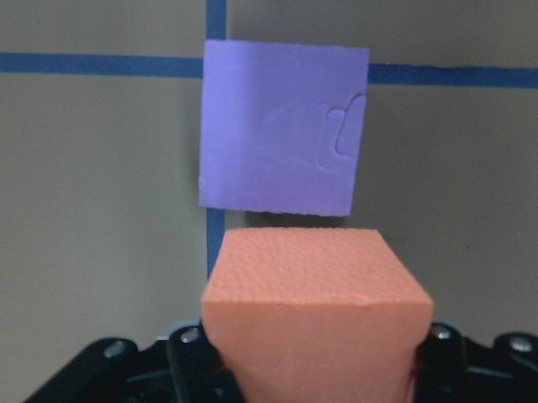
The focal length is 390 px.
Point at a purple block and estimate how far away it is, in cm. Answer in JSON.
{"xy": [285, 126], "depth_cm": 14.2}
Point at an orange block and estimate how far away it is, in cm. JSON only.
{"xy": [319, 294], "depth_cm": 10.6}
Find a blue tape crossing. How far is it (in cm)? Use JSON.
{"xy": [187, 67], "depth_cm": 19.6}
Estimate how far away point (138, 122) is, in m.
0.203
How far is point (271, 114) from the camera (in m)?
0.141
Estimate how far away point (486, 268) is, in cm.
21.6
